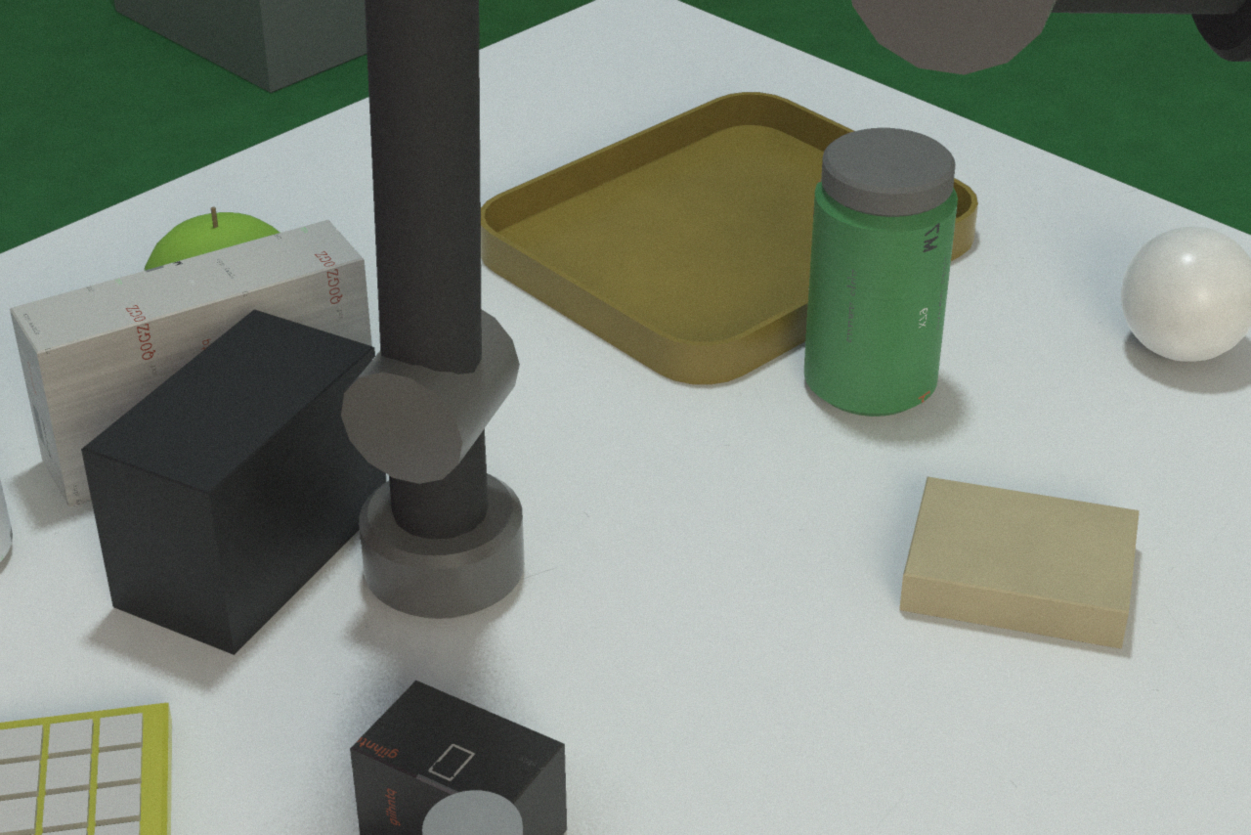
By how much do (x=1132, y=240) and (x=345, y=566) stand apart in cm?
48.5

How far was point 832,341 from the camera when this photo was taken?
3.133 feet

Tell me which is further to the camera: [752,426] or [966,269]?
[966,269]

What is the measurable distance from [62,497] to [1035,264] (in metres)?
0.519

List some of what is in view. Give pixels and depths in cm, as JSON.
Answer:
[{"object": "ball", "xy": [1188, 293], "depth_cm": 97.0}, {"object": "box", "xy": [452, 759], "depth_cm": 72.8}]

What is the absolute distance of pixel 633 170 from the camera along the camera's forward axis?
1.165m

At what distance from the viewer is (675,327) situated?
1.034 metres

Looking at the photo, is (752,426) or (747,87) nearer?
(752,426)

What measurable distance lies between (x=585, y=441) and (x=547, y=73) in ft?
1.266

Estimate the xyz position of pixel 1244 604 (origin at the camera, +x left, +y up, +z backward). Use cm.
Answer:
(-26.5, -8.0, -86.6)

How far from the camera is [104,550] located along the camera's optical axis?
845 mm

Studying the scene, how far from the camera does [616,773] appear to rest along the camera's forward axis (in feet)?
2.582

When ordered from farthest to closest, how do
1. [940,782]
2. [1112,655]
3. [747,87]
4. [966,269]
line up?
[747,87], [966,269], [1112,655], [940,782]

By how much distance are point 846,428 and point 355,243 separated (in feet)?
1.003

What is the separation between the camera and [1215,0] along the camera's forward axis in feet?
1.720

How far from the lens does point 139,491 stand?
2.661 feet

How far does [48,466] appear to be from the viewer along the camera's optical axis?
938 millimetres

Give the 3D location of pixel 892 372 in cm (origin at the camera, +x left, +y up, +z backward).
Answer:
(-12.6, 2.1, -95.4)
